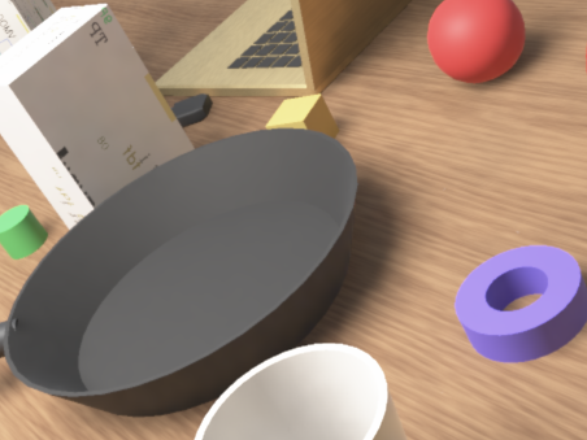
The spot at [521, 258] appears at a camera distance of 520 millimetres.
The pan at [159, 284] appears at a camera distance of 690 millimetres.
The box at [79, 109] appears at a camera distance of 719 millimetres.
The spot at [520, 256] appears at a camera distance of 522 millimetres.
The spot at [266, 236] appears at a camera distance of 678 millimetres.
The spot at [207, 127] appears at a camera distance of 867 millimetres.
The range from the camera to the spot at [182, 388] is 550 millimetres.
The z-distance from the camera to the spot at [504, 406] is 472 millimetres.
